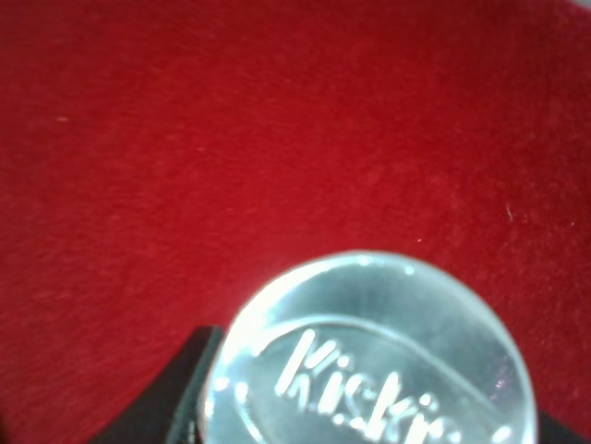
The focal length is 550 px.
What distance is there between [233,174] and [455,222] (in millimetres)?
77

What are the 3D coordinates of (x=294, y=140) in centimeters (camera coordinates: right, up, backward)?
(0.0, 3.0, -19.4)

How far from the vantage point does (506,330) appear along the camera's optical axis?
0.567 feet

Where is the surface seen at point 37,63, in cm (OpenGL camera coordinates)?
(-9.2, 5.8, -20.1)

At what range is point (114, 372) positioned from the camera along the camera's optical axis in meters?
0.171

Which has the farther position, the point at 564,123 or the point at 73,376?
the point at 564,123

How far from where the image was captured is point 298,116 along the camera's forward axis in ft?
0.646

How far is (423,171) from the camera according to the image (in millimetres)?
191

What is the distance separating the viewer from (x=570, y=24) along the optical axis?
20.8 cm

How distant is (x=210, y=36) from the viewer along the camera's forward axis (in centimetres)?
20.6

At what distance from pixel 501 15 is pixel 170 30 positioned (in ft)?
0.403

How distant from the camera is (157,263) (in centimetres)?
18.1

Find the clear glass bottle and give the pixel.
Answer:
[369,362]

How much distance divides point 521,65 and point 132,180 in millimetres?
144

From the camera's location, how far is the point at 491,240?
184 mm

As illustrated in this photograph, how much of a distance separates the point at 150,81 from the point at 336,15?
0.073 meters

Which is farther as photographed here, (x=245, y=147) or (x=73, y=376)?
(x=245, y=147)
